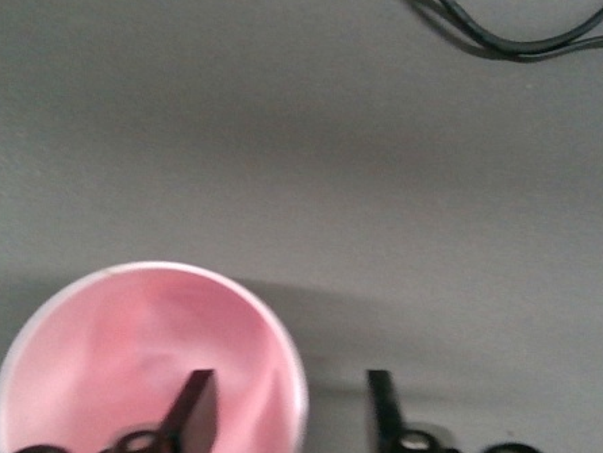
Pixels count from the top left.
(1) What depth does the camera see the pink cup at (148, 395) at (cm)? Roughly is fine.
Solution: 20 cm
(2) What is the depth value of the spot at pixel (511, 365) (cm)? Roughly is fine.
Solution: 22 cm
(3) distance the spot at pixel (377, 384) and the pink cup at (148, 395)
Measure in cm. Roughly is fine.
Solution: 10 cm
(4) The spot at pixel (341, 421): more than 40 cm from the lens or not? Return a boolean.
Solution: false
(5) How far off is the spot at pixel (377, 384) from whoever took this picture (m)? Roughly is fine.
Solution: 0.15 m
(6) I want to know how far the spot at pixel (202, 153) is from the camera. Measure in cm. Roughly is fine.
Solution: 22 cm
